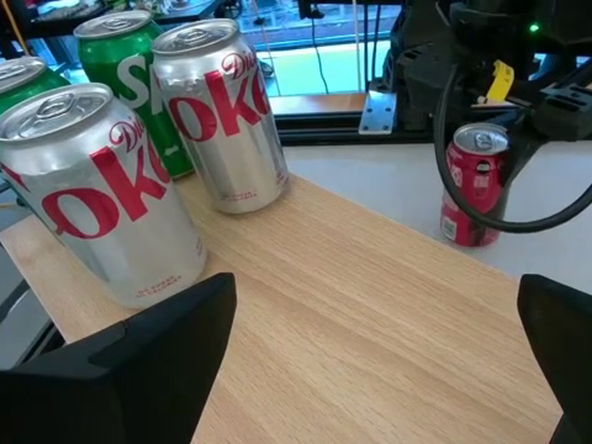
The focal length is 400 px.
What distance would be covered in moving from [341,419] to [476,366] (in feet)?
0.233

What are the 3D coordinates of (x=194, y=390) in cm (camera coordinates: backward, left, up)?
(-8.7, 2.2, -3.6)

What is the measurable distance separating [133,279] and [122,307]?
0.149 ft

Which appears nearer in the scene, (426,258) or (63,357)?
(63,357)

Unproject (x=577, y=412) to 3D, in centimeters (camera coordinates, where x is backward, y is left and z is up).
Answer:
(-7.7, -5.9, -4.0)

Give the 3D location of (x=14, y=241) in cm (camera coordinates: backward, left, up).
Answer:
(-33.7, 22.5, -1.5)

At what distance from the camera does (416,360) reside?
198mm

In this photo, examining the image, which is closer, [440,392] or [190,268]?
[440,392]

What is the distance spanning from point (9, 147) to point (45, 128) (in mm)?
18

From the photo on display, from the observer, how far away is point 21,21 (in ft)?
6.079

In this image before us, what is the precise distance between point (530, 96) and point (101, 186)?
0.967ft

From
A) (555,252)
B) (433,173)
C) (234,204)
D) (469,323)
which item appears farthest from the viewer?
(433,173)

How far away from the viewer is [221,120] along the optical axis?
0.816ft

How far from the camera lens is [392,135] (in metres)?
0.588

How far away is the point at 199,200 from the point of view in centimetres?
34.0

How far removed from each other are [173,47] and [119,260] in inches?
4.98

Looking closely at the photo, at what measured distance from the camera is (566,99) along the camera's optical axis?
264 millimetres

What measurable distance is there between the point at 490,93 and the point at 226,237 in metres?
0.219

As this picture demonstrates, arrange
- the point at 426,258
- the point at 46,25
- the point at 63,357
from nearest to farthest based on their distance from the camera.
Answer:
1. the point at 63,357
2. the point at 426,258
3. the point at 46,25

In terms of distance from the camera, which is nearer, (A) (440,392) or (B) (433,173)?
(A) (440,392)

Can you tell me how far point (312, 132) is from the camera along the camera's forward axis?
0.637 m

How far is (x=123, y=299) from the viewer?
24.6 centimetres

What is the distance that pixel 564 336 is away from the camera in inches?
3.18
